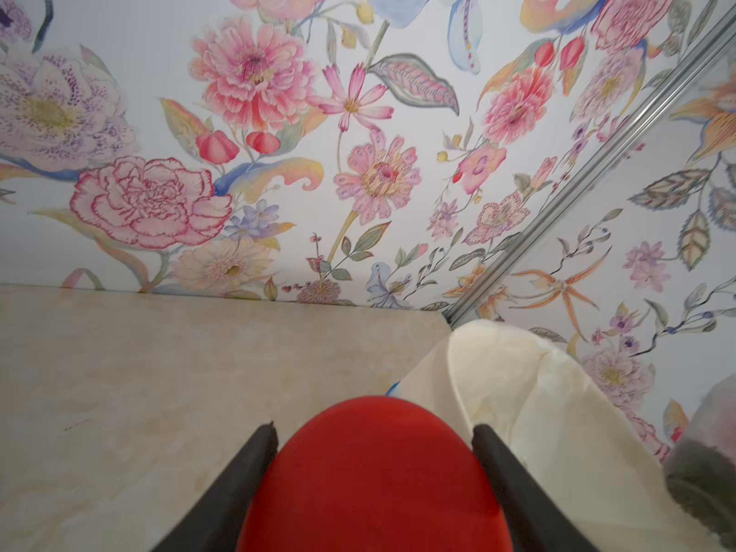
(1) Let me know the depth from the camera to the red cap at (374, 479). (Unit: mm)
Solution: 75mm
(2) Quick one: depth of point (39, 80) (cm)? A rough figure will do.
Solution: 28cm
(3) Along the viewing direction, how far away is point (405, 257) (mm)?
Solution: 652mm
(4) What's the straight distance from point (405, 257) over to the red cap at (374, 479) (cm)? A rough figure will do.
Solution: 59cm
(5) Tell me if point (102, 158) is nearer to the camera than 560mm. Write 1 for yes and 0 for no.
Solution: 1
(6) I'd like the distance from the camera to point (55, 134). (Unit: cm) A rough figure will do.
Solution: 31cm
